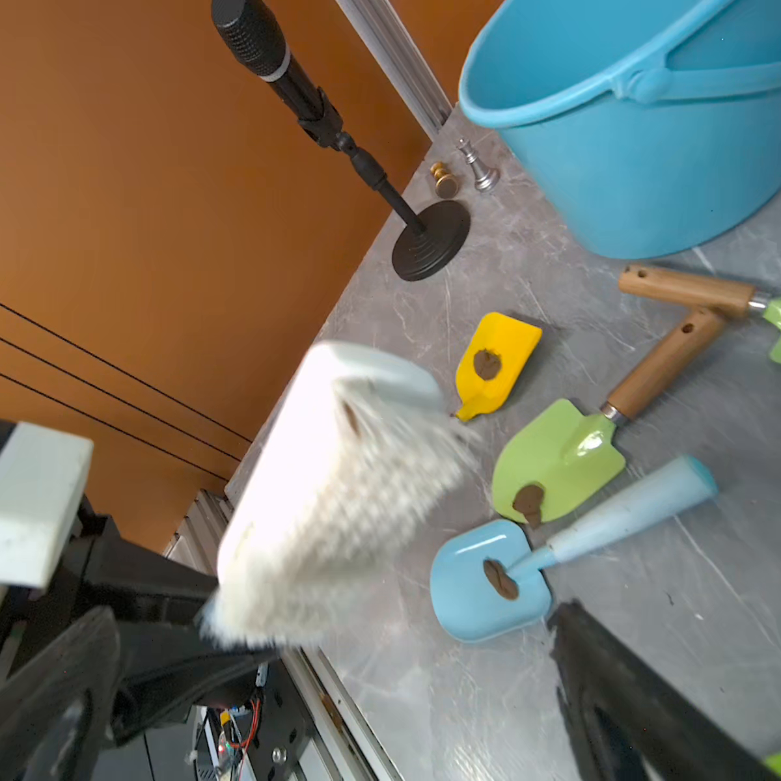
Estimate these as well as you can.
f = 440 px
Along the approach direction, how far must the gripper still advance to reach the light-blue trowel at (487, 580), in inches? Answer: Around 7 in forward.
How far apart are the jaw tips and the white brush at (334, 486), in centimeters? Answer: My estimate: 3 cm.
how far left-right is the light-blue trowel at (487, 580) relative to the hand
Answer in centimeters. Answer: Around 11 cm right.
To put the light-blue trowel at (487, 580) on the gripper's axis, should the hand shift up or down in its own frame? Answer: Move the gripper down.
